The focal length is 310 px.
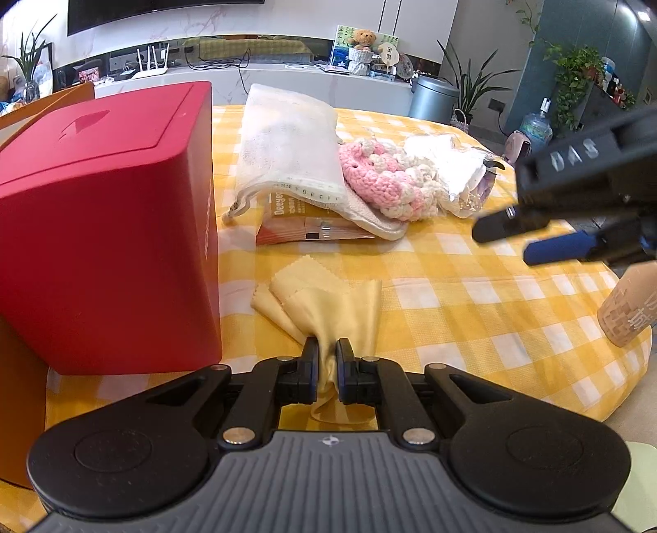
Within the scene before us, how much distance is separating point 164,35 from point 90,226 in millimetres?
1842

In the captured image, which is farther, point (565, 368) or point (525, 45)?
point (525, 45)

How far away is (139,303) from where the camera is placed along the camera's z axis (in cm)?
10.3

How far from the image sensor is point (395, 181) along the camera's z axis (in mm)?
218

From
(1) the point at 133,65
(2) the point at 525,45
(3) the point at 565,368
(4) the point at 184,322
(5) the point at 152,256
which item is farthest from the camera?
(2) the point at 525,45

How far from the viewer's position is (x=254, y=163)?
192 mm

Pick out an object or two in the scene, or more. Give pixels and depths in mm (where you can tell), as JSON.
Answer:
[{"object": "red box", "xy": [107, 221], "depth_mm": 74}, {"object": "beige sleeve", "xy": [628, 311]}, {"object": "orange-and-white packet", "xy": [296, 230], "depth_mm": 214}, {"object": "pale yellow satin cloth", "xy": [328, 303], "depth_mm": 153}, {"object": "white mesh pouch", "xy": [283, 151]}, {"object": "clear plastic bag", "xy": [456, 164]}]

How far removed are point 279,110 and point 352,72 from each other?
154.0 centimetres

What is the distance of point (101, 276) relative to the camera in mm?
88

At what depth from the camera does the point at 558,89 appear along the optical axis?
1.571 metres

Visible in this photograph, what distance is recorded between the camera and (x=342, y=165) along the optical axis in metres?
0.221

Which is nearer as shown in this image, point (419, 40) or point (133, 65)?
point (133, 65)

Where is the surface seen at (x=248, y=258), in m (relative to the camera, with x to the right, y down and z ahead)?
(-0.055, -0.010, 0.204)

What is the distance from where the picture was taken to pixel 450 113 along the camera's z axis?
4.504 ft

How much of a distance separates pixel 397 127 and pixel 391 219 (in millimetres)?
308

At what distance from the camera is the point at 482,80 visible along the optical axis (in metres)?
1.470

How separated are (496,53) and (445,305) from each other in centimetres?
227.8

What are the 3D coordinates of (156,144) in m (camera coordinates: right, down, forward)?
(-0.051, -0.038, 0.074)
